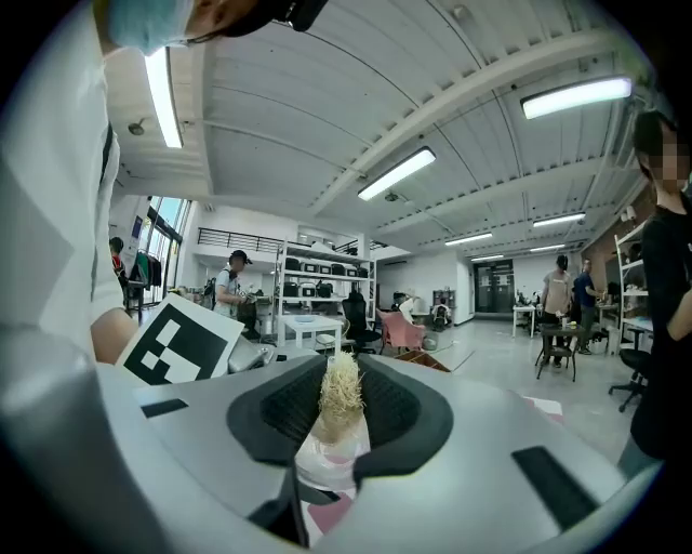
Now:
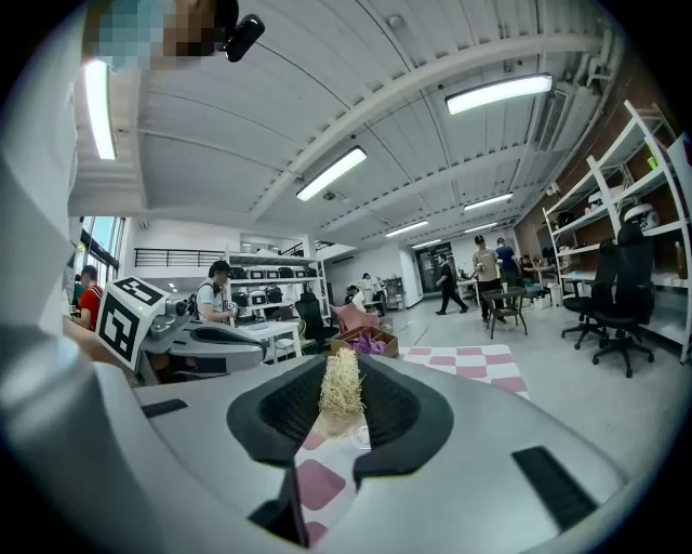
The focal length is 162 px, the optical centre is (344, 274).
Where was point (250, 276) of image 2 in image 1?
[303, 268]
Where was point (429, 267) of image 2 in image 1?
[486, 284]
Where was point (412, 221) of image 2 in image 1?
[475, 231]
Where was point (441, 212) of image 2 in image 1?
[508, 225]
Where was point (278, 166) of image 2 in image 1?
[342, 163]
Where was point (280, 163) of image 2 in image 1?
[344, 161]
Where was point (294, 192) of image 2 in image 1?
[356, 190]
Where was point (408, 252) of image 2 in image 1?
[465, 264]
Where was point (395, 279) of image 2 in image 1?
[447, 292]
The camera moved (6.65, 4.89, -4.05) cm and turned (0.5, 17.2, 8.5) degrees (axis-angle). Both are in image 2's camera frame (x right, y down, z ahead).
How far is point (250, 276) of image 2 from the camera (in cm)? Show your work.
Same point in image 1: (303, 268)
Lens distortion: too large to triangulate
Depth by eye ≈ 247.5 cm
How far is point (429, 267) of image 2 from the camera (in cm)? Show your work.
Same point in image 1: (486, 284)
Lens distortion: too large to triangulate
Depth by eye ≈ 584.0 cm
